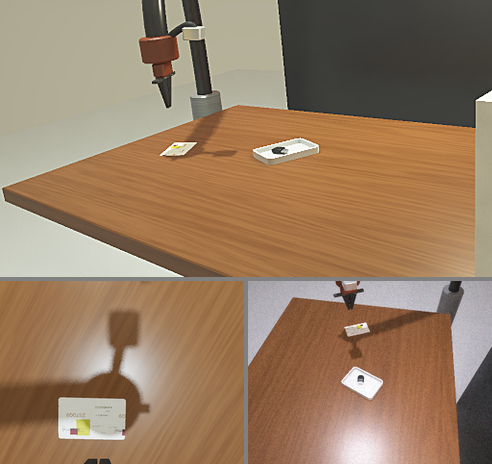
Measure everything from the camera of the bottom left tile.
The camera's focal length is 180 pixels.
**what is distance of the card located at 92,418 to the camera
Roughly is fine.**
About 23 cm.

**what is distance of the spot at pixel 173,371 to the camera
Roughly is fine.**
About 23 cm.

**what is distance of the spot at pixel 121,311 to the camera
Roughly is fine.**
About 22 cm.

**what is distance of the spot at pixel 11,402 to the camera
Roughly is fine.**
About 23 cm.

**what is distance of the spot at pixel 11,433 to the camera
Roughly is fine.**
About 23 cm.

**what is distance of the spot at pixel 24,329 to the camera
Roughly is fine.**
About 22 cm.

